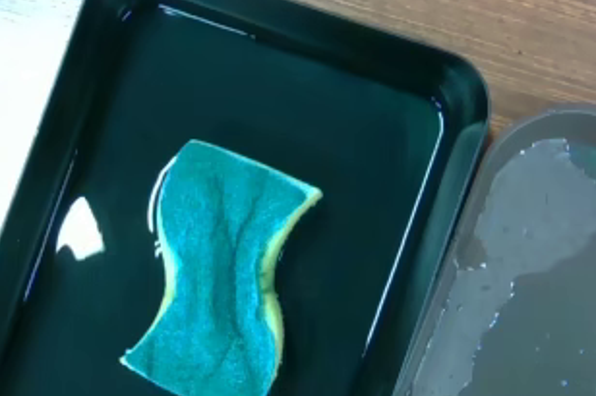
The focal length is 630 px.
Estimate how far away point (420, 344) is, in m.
0.307
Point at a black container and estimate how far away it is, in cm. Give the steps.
Location: (53, 325)
Edge pixels: (3, 221), (402, 358)
Size in the image = √((402 − 3)² + (358 − 221)²) = 422 px
Real size ≈ 19.7 cm
Distance from the camera = focal length × real size / size in the image = 630 × 19.7 / 422 = 29.4 cm
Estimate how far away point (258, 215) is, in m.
0.281
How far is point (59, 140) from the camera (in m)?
0.302
